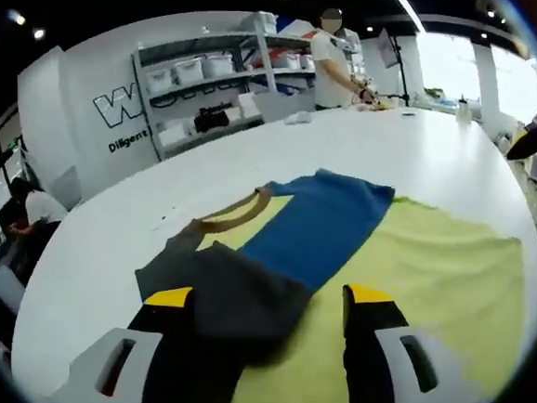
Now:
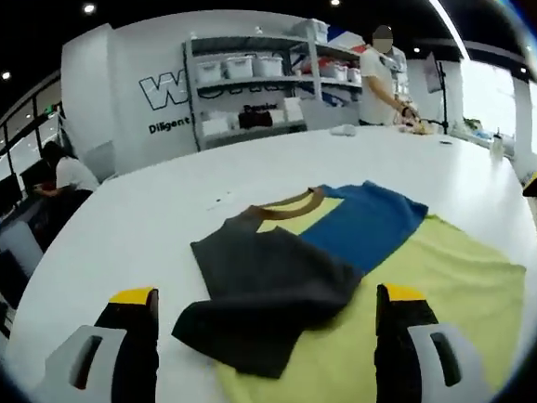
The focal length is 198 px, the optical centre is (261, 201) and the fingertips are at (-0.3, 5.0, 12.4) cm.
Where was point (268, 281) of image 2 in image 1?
[205, 309]
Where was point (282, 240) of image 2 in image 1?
[219, 258]
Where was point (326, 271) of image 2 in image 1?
[268, 291]
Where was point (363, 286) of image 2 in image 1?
[318, 301]
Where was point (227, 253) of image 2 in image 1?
[166, 278]
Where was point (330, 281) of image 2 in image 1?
[272, 303]
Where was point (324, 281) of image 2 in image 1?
[266, 304]
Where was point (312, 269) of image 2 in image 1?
[252, 290]
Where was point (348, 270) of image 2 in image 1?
[296, 287]
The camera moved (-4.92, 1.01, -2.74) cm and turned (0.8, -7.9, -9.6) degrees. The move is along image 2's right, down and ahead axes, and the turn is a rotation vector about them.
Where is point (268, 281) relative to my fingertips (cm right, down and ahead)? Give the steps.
Same point in image 1: (205, 309)
Lens distortion: too large to triangulate
Depth ≈ 18.1 cm
Right of the camera ≈ 0.6 cm
Down from the camera ≈ 7.8 cm
From the fingertips = (right, down, depth) - fingertips = (0.6, 7.8, 18.1) - (-0.3, 5.0, 12.4) = (0.9, 2.8, 5.7) cm
Between the fingers? no
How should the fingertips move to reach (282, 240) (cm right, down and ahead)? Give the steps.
Same point in image 1: (219, 258)
Lens distortion: small
With the camera's turn undone = (219, 258) rotated by (-0.8, 7.9, 9.6) degrees = (238, 254)
Parallax in x = 238 - 282 = -44 px
Pixels from centre = 238 - 261 = -23 px
Depth = (focal length · move right - pixels from centre · move ahead) / parallax = (198 · (-4.92) - (-23) · (-2.74)) / (-44) = (-974.16 - 63.02) / (-44) = -1037.18 / (-44) = 23.6 cm
Right of the camera ≈ 2.6 cm
Down from the camera ≈ 4.8 cm
From the fingertips = (right, down, depth) - fingertips = (2.6, 4.8, 23.6) - (-0.3, 5.0, 12.4) = (2.9, -0.2, 11.2) cm
Between the fingers? no
